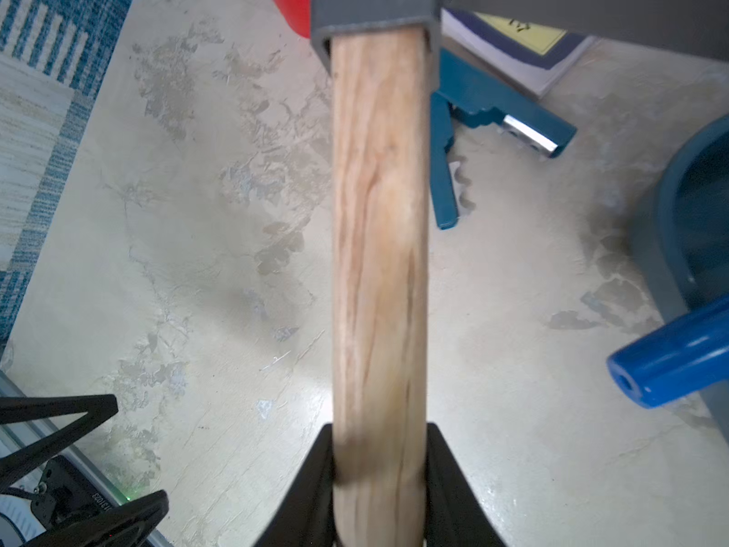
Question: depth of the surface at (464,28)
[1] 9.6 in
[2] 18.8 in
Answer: 1

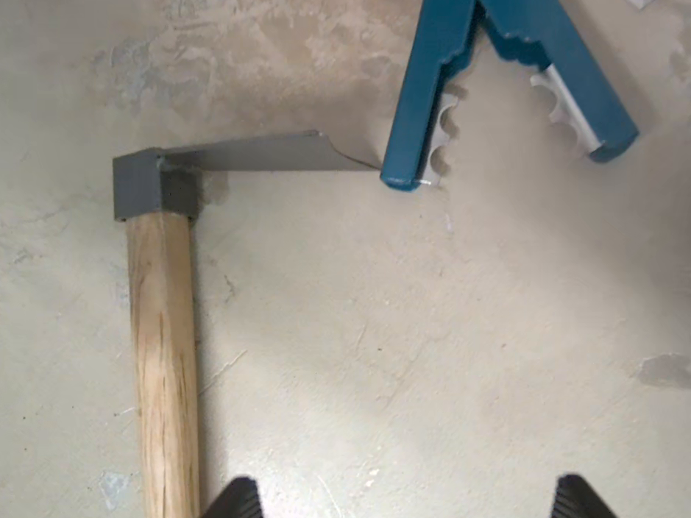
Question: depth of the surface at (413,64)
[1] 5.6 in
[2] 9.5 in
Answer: 2

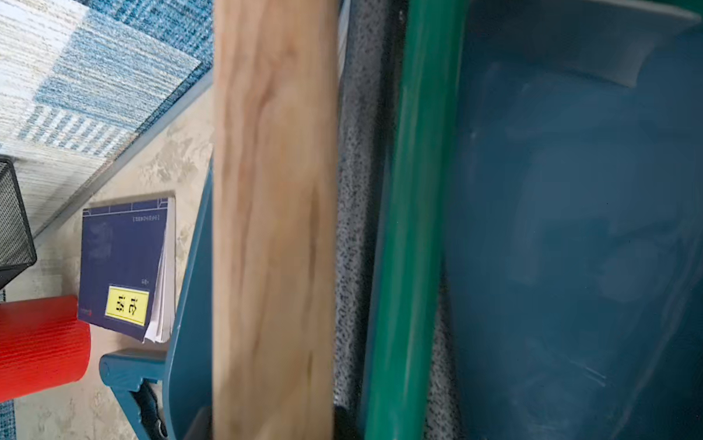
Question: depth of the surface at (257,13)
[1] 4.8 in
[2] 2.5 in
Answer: 2

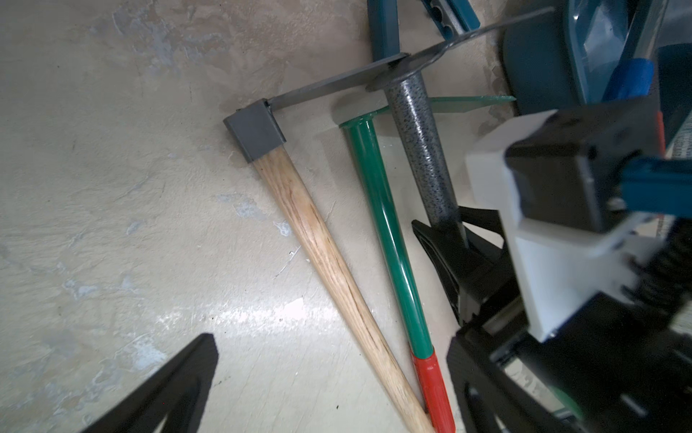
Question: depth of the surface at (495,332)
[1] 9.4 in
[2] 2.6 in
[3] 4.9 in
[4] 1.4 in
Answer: 3

